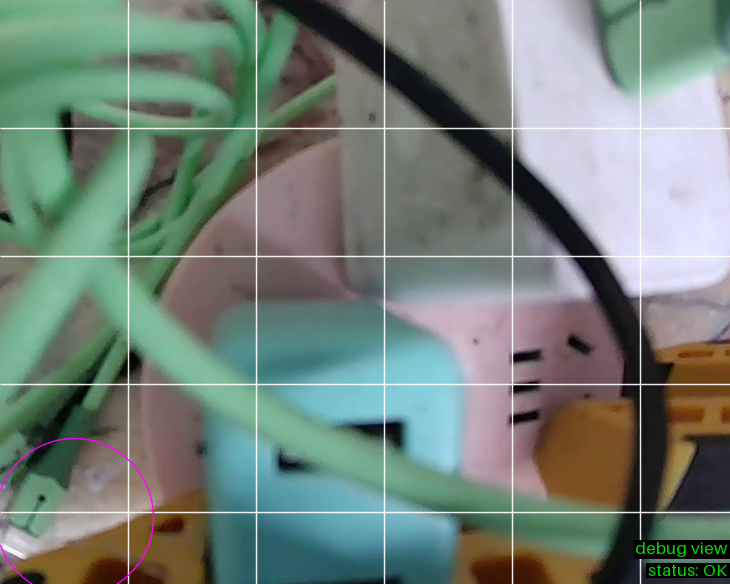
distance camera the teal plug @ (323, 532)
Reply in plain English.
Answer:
The camera is 5.6 centimetres from the teal plug @ (323, 532).
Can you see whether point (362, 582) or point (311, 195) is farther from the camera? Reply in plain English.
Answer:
point (311, 195)
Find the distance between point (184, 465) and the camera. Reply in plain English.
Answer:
It's 10.2 centimetres away.
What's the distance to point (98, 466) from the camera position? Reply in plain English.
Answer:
About 11.9 centimetres.
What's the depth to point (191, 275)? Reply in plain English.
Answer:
10.0 centimetres.
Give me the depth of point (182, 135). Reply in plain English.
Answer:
It's about 11.7 centimetres away.
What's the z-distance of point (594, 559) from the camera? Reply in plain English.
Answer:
The depth is 6.9 centimetres.
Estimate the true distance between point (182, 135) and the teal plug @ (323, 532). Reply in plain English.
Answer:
My estimate is 8.8 centimetres.
